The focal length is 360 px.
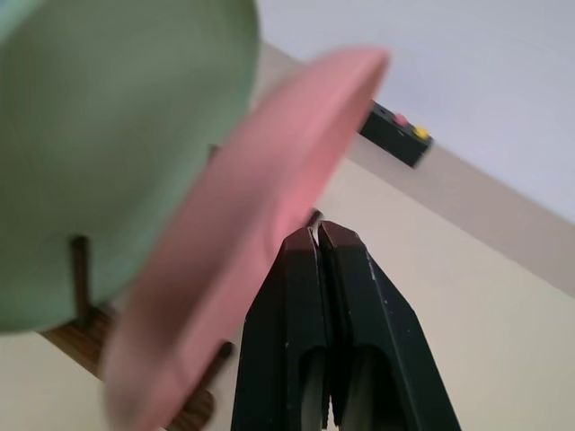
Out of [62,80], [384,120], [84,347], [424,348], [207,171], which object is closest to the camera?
[424,348]

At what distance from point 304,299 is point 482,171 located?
2.016 ft

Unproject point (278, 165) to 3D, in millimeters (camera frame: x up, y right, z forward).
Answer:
(11, -1, 83)

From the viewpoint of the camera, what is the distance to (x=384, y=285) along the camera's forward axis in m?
0.070

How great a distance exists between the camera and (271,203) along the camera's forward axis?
8.0 centimetres

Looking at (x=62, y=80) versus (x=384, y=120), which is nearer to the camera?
(x=62, y=80)

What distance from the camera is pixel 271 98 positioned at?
9.7 centimetres

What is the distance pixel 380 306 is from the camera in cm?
6.4

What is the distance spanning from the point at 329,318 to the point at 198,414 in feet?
0.507

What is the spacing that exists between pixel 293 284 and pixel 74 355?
7.19 inches

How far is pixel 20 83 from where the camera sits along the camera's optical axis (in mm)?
119

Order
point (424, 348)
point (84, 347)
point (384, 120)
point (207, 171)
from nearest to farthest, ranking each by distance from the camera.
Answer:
point (424, 348) → point (207, 171) → point (84, 347) → point (384, 120)

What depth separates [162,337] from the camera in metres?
0.080

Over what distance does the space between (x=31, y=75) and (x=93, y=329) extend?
13.4 centimetres

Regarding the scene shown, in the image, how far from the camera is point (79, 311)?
0.572ft

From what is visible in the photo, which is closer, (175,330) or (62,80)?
(175,330)

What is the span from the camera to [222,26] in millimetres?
182

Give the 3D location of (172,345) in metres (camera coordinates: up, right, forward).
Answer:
(-0.029, -0.025, 0.079)

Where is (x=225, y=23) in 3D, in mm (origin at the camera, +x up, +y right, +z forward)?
(99, -29, 182)

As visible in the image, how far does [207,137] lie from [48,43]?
11.1 cm

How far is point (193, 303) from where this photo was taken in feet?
0.256

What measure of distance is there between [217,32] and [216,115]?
0.052 meters

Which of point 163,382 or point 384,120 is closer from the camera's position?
point 163,382
